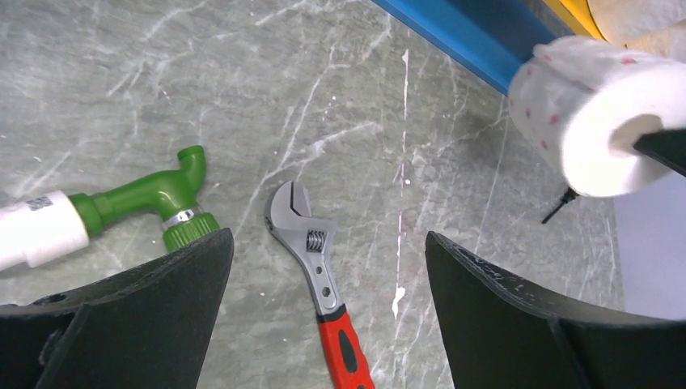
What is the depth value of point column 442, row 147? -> 45.5 cm
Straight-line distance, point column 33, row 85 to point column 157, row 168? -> 9.2 cm
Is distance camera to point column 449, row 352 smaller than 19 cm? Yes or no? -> yes
